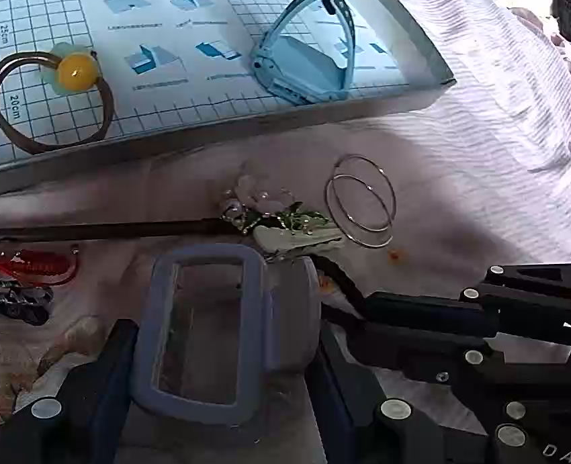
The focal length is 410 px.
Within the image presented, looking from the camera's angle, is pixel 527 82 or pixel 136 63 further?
pixel 527 82

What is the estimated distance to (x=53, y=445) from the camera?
0.210 feet

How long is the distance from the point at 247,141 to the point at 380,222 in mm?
81

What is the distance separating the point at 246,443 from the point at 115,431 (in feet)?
0.156

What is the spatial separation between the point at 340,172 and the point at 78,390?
16.9 cm

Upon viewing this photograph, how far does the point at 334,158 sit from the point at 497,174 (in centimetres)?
14.8

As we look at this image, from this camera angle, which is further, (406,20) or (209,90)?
(406,20)

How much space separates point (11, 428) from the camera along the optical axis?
6.1 cm

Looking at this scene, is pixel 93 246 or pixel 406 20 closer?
pixel 93 246

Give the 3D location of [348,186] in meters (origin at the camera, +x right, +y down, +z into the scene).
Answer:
(0.033, -0.024, 0.214)

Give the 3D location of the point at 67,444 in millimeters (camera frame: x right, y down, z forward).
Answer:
(-42, 43, 66)

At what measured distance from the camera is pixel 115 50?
0.586ft

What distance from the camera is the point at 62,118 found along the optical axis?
154 mm

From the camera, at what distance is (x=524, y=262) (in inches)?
9.58

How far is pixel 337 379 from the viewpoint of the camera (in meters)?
0.091

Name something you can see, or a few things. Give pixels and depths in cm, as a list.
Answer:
- long dark hair stick (108,232): 14.4 cm
- grey tray (95,168): 14.7 cm
- yellow bead (77,72): 14.5 cm

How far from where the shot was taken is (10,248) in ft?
0.396

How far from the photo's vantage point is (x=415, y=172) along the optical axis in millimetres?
241
